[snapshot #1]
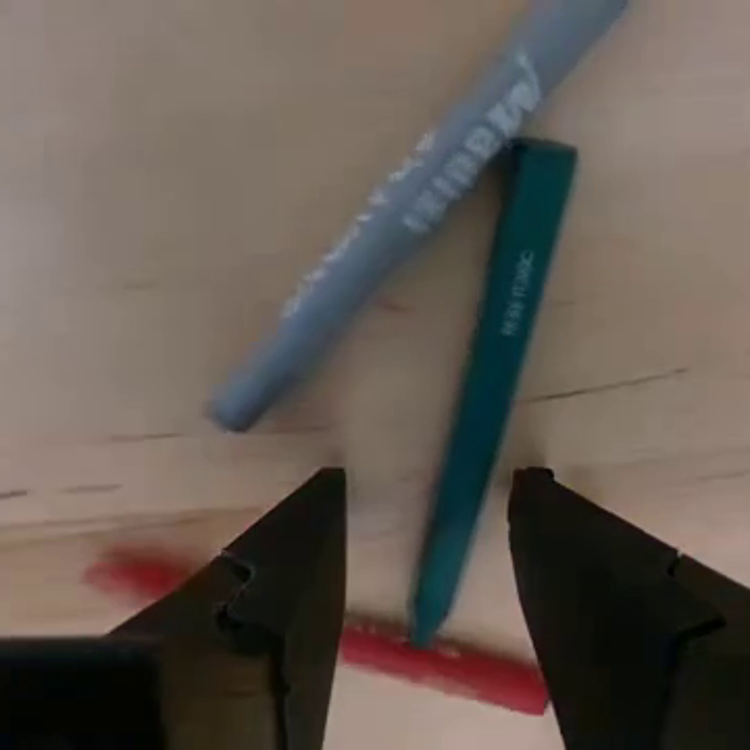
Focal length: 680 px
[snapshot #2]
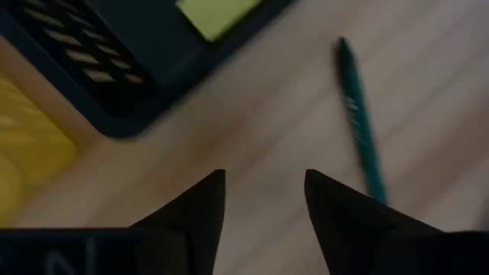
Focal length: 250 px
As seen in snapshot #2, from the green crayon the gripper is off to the left.
